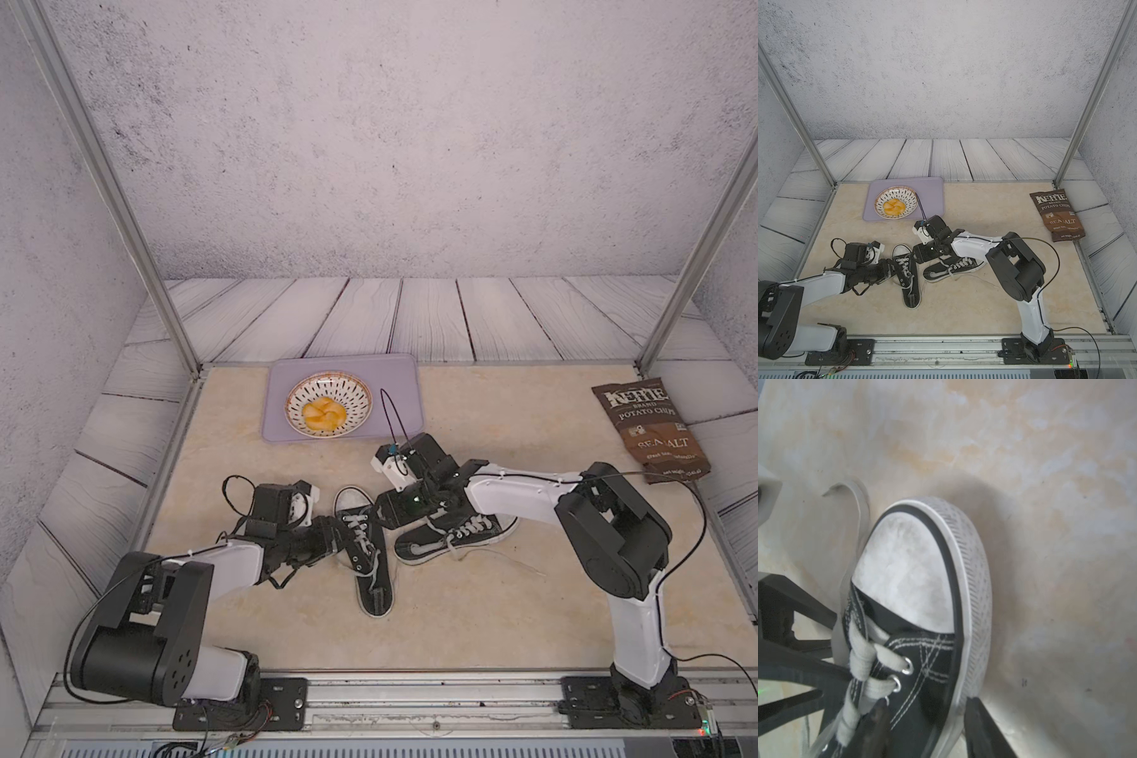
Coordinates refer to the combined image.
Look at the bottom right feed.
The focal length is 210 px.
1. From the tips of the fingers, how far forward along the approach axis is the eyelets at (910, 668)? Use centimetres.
1.1 cm
